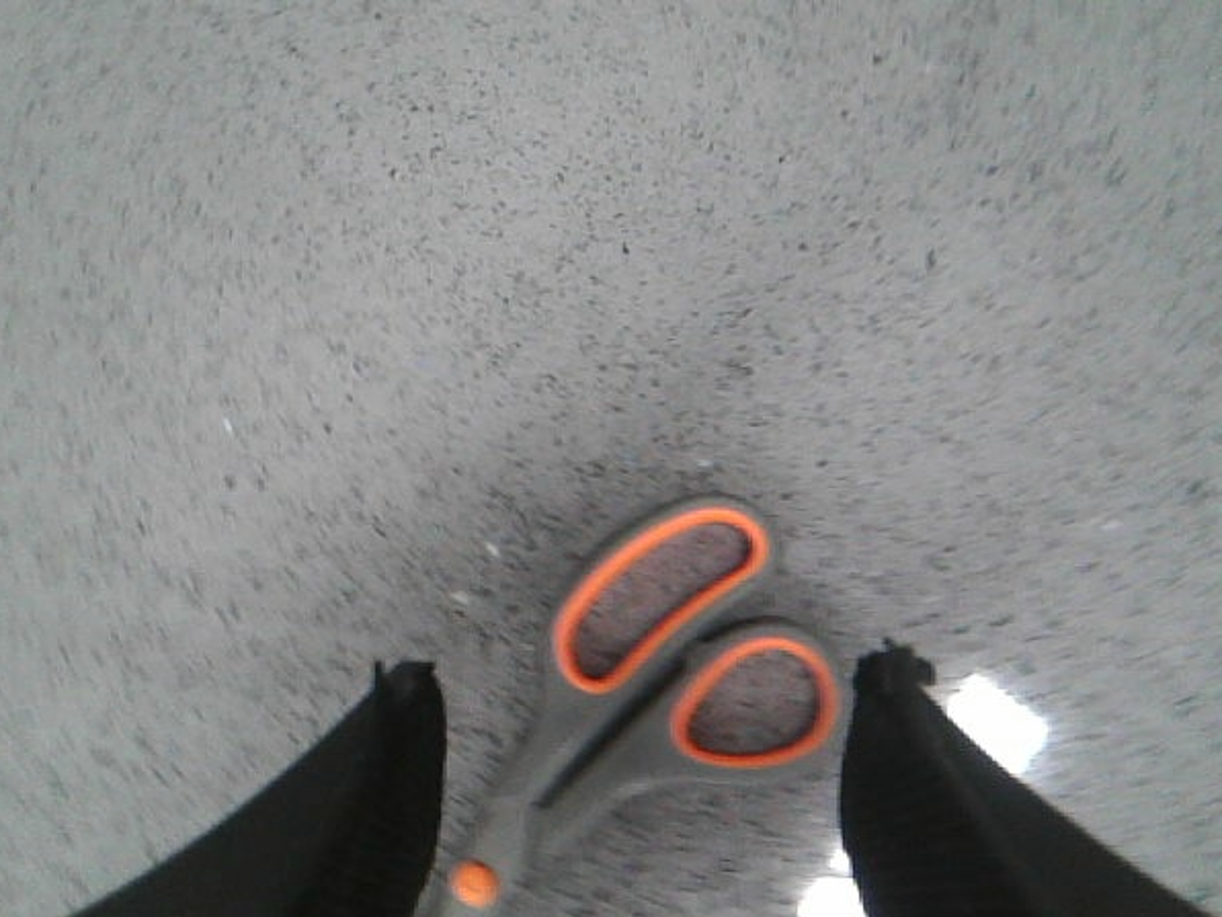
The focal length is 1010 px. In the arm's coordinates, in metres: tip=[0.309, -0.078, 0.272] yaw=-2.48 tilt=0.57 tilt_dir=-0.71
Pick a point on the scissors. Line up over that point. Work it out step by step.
Scissors: at (661, 669)
Where the gripper would land: (701, 695)
Offset right in the picture ~ -0.011 m
Offset up in the picture ~ 0.006 m
Picture right, in the arm's axes = (cos(yaw), sin(yaw)) = (cos(-2.48), sin(-2.48)) = (-0.789, -0.614)
Picture up, in the arm's axes = (-sin(yaw), cos(yaw)) = (0.614, -0.789)
Move = offset right * picture right + offset up * picture up = -0.011 * (-0.789, -0.614) + 0.006 * (0.614, -0.789) = (0.012, 0.002) m
Goal = tip + move = (0.309, -0.078) + (0.012, 0.002) = (0.321, -0.076) m
Length of the move = sqrt(0.012**2 + 0.002**2) = 0.012 m
Lined up to begin with (within 0.02 m)? 0.012 < 0.02, so yes
